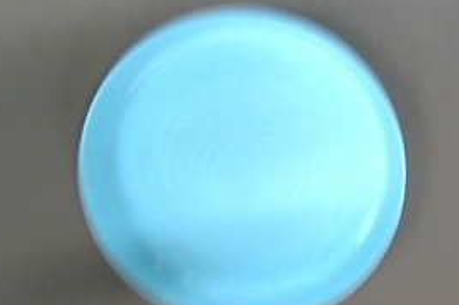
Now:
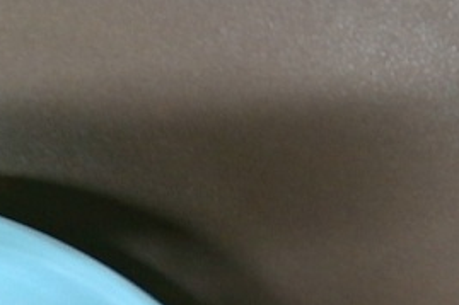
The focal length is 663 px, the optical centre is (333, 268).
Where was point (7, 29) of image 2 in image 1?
out of view
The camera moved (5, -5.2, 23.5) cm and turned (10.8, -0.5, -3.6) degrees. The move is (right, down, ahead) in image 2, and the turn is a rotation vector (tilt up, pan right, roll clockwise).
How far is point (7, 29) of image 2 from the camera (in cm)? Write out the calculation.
Same point in image 1: out of view, so can't triangulate
Depth by eye ~ 12.7 cm
